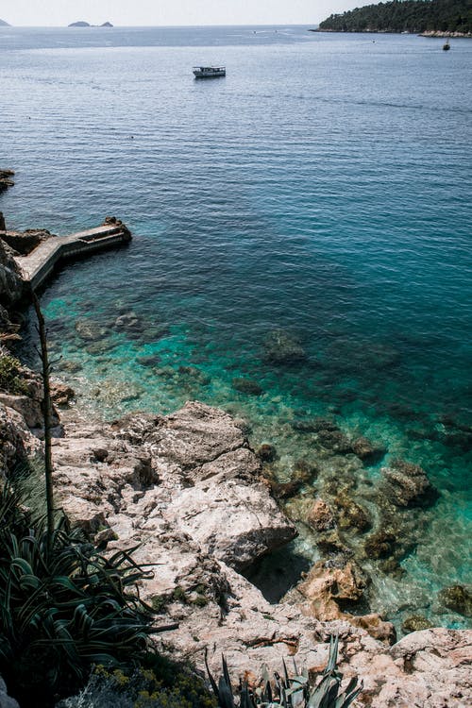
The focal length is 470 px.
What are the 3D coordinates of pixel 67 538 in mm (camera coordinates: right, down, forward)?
(-3610, 3954, 10047)

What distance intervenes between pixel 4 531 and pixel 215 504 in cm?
884

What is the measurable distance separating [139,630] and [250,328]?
24198 mm

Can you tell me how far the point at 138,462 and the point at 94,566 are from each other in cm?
918

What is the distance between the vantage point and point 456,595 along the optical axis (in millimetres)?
16500

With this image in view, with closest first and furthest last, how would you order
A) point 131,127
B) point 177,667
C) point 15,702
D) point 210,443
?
point 15,702
point 177,667
point 210,443
point 131,127

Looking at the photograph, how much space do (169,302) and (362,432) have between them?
17.5 meters

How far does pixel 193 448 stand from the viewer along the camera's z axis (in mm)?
20672

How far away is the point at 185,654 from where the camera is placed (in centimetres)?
955

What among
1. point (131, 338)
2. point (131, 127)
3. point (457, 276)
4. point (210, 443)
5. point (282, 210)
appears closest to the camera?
point (210, 443)

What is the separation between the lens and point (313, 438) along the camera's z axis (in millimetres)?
23312

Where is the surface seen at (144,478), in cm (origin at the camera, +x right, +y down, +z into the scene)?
(-360, 491, 1853)

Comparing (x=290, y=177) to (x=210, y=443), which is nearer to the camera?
(x=210, y=443)

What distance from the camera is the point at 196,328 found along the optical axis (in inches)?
1252

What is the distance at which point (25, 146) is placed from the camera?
6856 cm

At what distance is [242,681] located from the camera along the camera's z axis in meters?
9.16

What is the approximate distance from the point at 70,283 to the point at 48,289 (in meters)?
1.73

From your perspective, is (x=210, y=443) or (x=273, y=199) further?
(x=273, y=199)

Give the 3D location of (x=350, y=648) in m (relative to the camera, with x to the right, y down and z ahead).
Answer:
(2.81, 7.20, 11.48)

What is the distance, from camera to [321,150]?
64812 mm

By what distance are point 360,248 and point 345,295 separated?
8.16 m

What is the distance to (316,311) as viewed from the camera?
109 feet

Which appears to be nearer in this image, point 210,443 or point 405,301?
point 210,443
